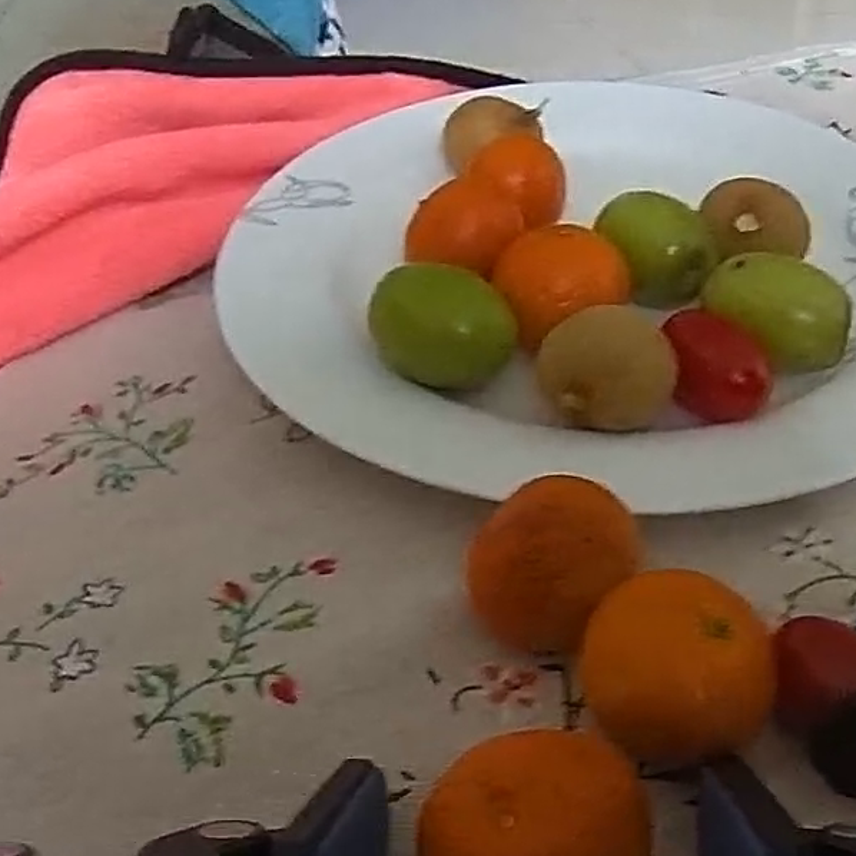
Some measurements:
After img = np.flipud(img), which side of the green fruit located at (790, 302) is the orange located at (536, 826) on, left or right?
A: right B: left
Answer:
B
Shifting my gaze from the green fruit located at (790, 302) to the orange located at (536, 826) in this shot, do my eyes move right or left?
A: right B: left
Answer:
B
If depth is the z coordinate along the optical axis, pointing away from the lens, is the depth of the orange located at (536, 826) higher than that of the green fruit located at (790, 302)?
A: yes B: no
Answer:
B
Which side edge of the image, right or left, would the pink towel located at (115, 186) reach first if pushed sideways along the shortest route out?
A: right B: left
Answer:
B
